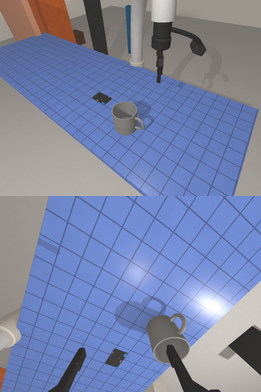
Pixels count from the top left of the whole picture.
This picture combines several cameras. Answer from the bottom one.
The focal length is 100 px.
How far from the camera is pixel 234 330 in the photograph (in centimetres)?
150.9

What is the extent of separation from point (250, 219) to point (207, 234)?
97 mm

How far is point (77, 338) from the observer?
33.5 cm

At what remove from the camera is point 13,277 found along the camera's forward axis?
1.12 metres

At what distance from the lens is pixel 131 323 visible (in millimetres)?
320

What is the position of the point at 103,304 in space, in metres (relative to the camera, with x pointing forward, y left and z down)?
(0.293, 0.077, 0.030)

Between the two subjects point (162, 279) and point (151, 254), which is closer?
point (151, 254)

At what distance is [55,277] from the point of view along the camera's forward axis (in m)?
0.26

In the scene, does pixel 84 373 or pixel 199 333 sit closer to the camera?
pixel 199 333

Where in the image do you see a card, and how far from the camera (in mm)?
(116, 357), 374 mm

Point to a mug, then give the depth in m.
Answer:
[164,331], 0.250 m

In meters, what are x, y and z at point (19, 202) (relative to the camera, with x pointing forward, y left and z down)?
(0.890, 0.977, -0.802)

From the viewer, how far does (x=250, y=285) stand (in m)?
0.29

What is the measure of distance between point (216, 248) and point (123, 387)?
23.74 inches

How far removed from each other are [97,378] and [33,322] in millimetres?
323

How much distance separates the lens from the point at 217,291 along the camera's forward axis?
29.0cm

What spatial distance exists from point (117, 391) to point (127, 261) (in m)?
0.56

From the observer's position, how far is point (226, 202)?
21.5 centimetres

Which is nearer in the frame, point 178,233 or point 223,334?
point 178,233
